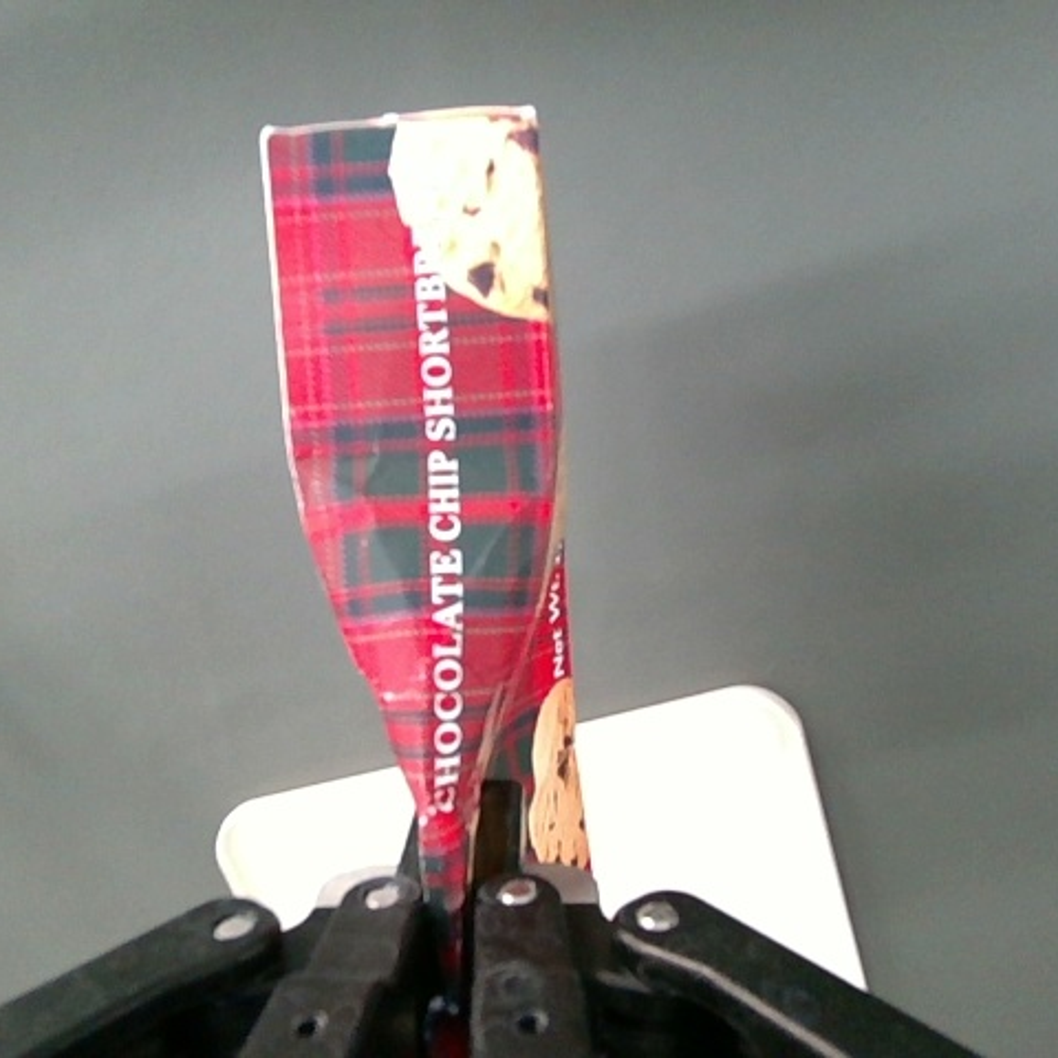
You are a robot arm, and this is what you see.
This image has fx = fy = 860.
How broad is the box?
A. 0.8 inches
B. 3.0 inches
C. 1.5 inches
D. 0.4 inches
C. 1.5 inches

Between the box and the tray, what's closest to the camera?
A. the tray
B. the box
B. the box

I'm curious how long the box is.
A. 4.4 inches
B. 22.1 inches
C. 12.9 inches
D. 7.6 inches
A. 4.4 inches

